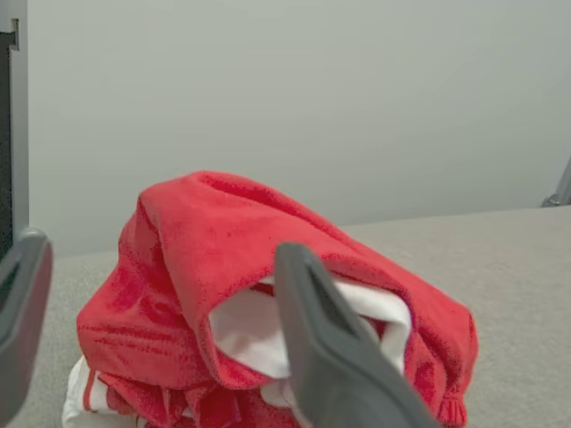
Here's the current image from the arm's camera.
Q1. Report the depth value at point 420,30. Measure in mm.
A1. About 886 mm.

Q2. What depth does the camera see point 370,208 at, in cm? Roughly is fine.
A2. About 101 cm.

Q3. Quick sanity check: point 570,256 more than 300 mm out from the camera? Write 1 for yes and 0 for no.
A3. 1

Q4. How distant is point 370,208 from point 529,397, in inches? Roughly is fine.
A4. About 26 in.

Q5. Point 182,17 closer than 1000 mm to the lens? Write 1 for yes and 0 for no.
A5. 1

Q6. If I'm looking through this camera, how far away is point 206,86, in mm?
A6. About 736 mm.

